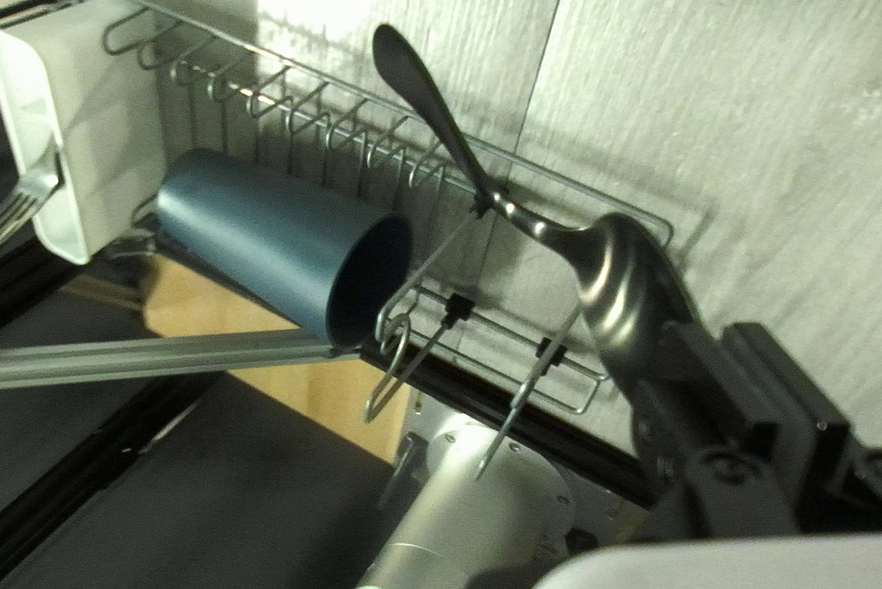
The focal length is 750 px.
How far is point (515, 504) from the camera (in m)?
0.539
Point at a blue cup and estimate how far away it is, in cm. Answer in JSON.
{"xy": [301, 242], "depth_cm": 42.4}
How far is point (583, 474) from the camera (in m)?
0.527
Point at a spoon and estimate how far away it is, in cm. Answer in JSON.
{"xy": [642, 300], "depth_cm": 16.0}
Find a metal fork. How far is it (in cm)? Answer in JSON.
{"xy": [39, 183], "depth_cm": 45.7}
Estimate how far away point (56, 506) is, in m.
0.861
